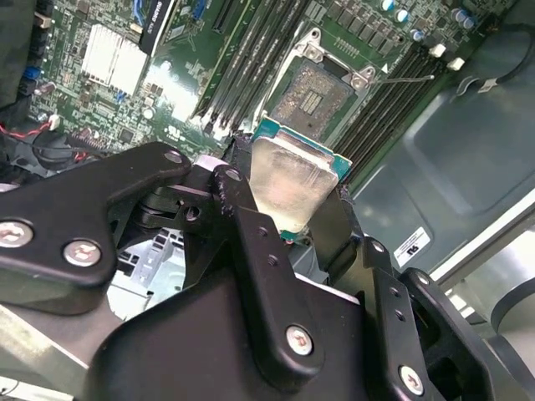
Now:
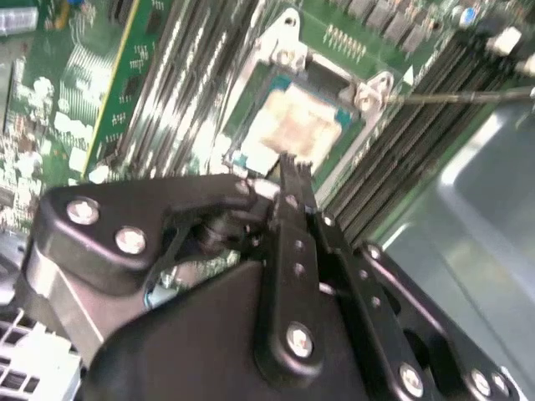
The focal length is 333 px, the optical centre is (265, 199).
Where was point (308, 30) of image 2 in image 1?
[325, 39]
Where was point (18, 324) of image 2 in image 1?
hidden
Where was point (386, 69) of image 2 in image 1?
[371, 64]
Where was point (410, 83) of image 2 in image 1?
[386, 72]
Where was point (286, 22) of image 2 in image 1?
[312, 34]
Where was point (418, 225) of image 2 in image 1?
[391, 166]
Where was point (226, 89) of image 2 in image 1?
[275, 72]
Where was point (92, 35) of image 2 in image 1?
[199, 37]
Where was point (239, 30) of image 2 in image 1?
[286, 38]
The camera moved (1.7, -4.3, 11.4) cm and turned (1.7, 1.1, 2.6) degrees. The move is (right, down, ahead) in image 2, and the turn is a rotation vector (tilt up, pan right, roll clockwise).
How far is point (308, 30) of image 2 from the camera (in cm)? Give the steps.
Same point in image 1: (325, 39)
Lens distortion: small
Corrected for the turn = (325, 39) rotated by (-1.7, -1.1, -2.6) degrees = (311, 49)
Parallax in y = 49 - 30 = 19 px
Pixels from centre = 49 - 199 = -150 px
Depth = (focal length * move down - pixels from centre * move ahead) / parallax = (333 * (-4.3) - (-150) * 11.4) / 19 = (-1431.9 - (-1710)) / 19 = 278.1 / 19 = 14.6 cm
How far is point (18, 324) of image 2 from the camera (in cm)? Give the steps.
Same point in image 1: hidden, so can't triangulate
Estimated depth: about 23.0 cm
